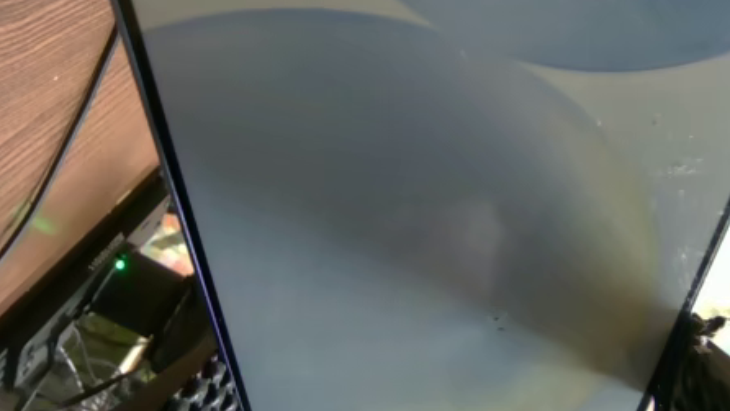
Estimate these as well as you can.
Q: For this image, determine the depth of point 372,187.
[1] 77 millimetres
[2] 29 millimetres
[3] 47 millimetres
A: 1
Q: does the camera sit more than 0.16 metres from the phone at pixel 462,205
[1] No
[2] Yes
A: 1
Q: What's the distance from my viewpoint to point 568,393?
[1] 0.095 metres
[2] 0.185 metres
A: 1
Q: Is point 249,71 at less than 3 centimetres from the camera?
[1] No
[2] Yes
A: 1
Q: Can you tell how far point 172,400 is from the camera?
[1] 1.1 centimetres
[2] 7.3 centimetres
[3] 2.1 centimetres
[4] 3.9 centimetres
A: 2
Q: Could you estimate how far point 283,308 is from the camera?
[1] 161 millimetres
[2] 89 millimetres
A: 2
